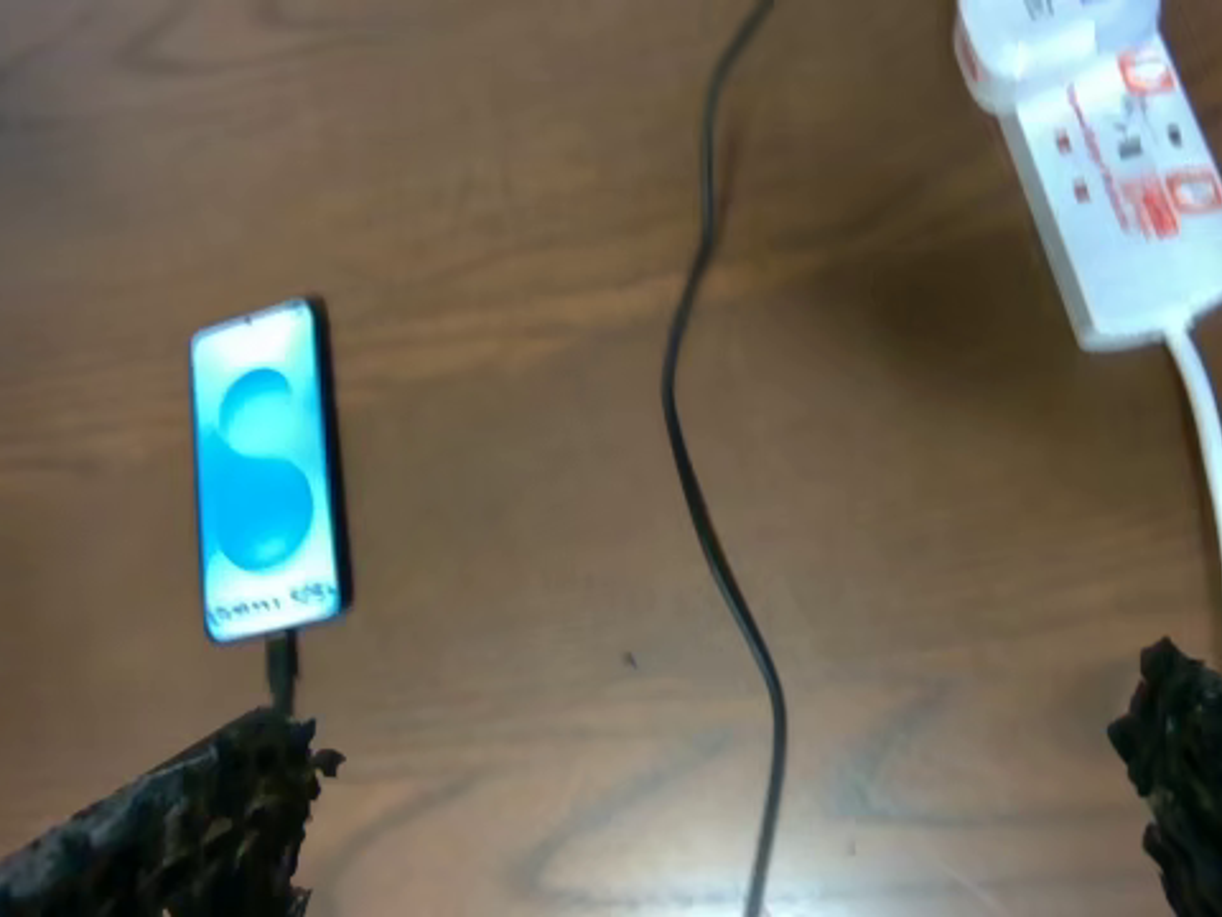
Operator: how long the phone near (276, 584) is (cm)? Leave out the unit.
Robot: 15.9
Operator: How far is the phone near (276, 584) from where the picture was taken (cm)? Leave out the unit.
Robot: 38.3
